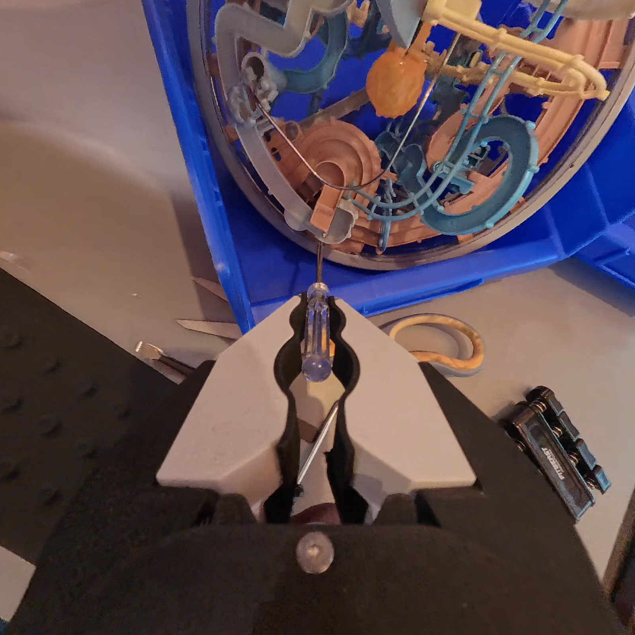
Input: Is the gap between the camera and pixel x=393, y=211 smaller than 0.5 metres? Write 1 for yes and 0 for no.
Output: 1
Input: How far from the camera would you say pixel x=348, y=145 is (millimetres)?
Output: 171
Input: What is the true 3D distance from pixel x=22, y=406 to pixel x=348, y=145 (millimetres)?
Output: 211
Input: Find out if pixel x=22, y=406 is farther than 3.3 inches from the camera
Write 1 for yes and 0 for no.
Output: 1
